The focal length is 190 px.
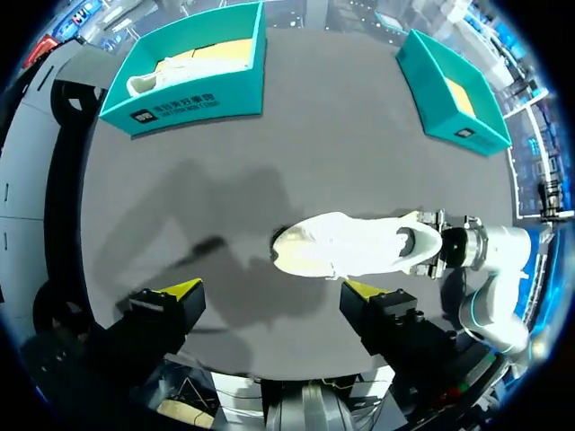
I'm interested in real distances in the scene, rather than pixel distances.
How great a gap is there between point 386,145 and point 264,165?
269 millimetres

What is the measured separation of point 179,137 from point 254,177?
0.210m

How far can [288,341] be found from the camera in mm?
339

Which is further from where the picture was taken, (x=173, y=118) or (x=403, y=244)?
(x=173, y=118)

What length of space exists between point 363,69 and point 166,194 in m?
0.577

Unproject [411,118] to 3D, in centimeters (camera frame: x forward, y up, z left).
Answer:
(35.1, 24.5, -32.7)

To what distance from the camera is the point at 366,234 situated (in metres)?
0.274

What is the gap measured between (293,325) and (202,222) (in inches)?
10.95

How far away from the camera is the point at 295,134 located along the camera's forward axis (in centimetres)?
35.7

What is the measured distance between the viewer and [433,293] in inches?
13.12

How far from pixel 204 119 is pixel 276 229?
0.290 meters

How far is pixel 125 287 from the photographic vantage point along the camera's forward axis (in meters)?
0.353

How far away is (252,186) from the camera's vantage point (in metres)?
0.356

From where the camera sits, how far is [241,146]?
0.359 metres

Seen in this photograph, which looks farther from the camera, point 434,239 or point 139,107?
point 139,107

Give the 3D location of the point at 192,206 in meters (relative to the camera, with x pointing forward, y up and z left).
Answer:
(0.357, 0.016, 0.180)

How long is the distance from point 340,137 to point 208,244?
0.341m

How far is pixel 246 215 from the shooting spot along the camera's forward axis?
35.4 cm

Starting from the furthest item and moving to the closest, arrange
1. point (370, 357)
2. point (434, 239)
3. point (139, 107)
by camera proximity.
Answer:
point (370, 357) > point (139, 107) > point (434, 239)

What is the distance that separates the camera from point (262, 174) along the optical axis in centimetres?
35.6

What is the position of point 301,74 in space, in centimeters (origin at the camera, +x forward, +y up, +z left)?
(36.1, 33.5, -4.8)

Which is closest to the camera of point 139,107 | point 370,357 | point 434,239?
point 434,239

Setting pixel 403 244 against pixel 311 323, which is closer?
pixel 403 244
